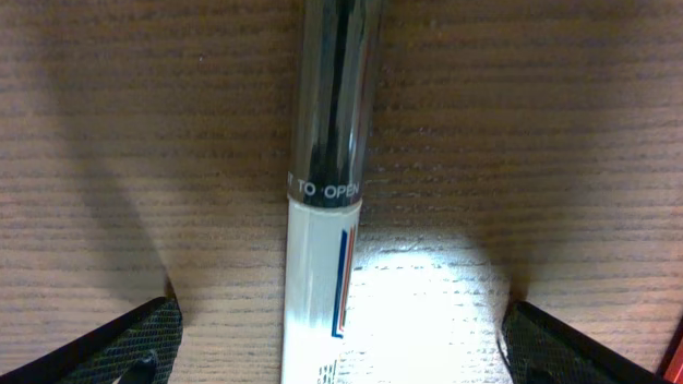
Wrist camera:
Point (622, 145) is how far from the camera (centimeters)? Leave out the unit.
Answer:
7.7
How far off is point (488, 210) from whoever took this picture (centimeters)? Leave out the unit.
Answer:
8.3
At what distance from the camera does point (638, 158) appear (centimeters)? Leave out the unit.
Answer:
7.8
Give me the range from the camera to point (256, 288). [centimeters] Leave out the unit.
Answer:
9.3
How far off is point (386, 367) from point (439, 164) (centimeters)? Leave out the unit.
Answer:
6.4
